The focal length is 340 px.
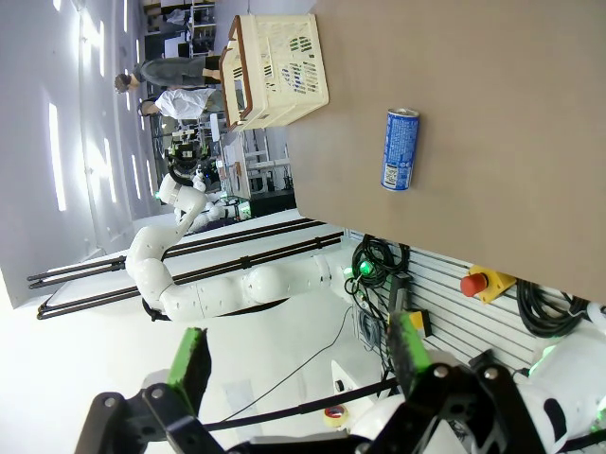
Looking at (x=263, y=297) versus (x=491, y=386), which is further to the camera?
(x=263, y=297)

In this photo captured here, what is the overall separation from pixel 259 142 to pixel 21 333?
320.4cm

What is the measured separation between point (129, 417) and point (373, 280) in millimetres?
945

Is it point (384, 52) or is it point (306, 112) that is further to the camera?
point (306, 112)

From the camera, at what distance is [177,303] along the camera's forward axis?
0.898 metres

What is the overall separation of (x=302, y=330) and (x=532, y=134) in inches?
73.65

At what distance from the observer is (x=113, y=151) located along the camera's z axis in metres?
4.881

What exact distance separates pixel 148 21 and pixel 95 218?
481.0cm

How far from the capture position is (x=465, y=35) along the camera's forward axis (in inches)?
14.69

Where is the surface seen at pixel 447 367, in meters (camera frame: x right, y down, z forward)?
(0.045, 0.042, 0.094)

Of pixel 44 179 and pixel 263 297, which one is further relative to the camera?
pixel 44 179

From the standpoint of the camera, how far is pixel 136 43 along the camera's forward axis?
582.0cm

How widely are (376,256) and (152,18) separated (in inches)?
296.88

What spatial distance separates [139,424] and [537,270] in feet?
1.443

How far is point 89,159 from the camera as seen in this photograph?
3.809 meters

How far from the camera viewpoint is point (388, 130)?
52.8 centimetres

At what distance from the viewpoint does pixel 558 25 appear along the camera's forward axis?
0.239 meters

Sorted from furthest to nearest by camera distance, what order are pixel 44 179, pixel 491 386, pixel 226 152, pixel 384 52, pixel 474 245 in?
pixel 226 152 > pixel 44 179 > pixel 384 52 > pixel 474 245 > pixel 491 386

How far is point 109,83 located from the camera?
4705 mm

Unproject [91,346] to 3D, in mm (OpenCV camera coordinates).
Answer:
(-1172, 622, 1558)

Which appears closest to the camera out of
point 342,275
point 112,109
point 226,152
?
point 342,275

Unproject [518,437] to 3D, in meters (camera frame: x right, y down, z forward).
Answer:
(0.056, 0.053, 0.065)

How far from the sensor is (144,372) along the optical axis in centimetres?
168.6
